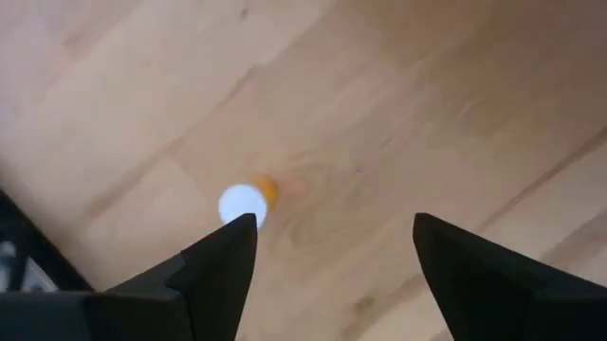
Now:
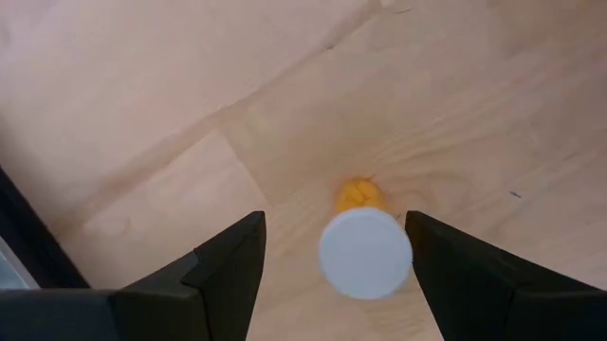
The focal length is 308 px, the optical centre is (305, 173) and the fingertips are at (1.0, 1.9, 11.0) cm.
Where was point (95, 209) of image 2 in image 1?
[86, 224]
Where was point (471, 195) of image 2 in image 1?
[334, 174]
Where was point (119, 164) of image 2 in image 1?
[101, 189]
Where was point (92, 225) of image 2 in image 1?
[85, 236]
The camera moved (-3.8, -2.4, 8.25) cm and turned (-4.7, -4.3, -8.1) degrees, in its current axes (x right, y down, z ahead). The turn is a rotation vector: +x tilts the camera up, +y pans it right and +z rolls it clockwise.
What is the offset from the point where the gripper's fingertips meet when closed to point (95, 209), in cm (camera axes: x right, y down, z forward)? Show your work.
Same point in image 1: (86, 224)
Lens distortion: small
Corrected for the turn = (86, 224) rotated by (4.7, 4.3, 8.1) degrees = (117, 169)
Parallax in y = 169 − 209 = -40 px
Pixels from centre = 169 − 173 = -4 px
Depth = (focal length × move down − pixels from centre × move ahead) ÷ parallax = (308 × (-2.4) − (-4) × 8.25) ÷ (-40) = (-739.2 − (-33)) ÷ (-40) = -706.2 ÷ (-40) = 17.7 cm
Right of the camera ≈ -12.3 cm
Down from the camera ≈ 2.1 cm
From the fingertips = (right, down, depth) − fingertips = (-12.3, 2.1, 17.7) − (1.0, 1.9, 11.0) = (-13.3, 0.2, 6.7) cm
Between the fingers? no
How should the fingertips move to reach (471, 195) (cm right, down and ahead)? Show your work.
Same point in image 1: (334, 174)
Lens distortion: small
Corrected for the turn = (334, 174) rotated by (4.7, 4.3, 8.1) degrees = (359, 154)
Parallax in x = 359 − 471 = -112 px
Pixels from centre = 359 − 305 = 54 px
Depth = (focal length × move right − pixels from centre × move ahead) ÷ parallax = (308 × (-3.8) − 54 × 8.25) ÷ (-112) = (-1170.4 − 445.5) ÷ (-112) = -1615.9 ÷ (-112) = 14.4 cm
Right of the camera = (x − centre x) × depth ÷ focal length = (471 − 305) × 14.4 ÷ 308 = 7.8 cm
Down from the camera = (y − centre y) × depth ÷ focal length = (195 − 173) × 14.4 ÷ 308 = 1.0 cm
From the fingertips = (right, down, depth) − fingertips = (7.8, 1.0, 14.4) − (1.0, 1.9, 11.0) = (6.8, -0.9, 3.4) cm
Between the fingers? no
